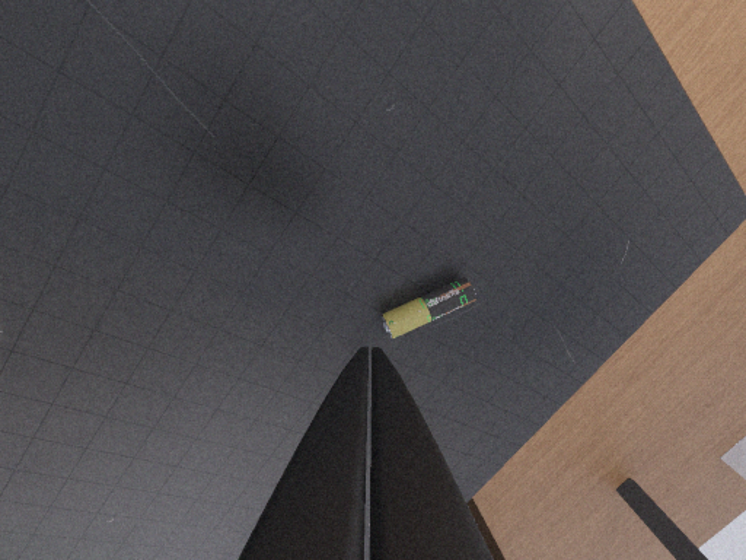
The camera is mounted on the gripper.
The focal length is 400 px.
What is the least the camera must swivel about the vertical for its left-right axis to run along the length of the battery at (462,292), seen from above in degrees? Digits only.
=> 19
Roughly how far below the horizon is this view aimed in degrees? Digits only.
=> 57
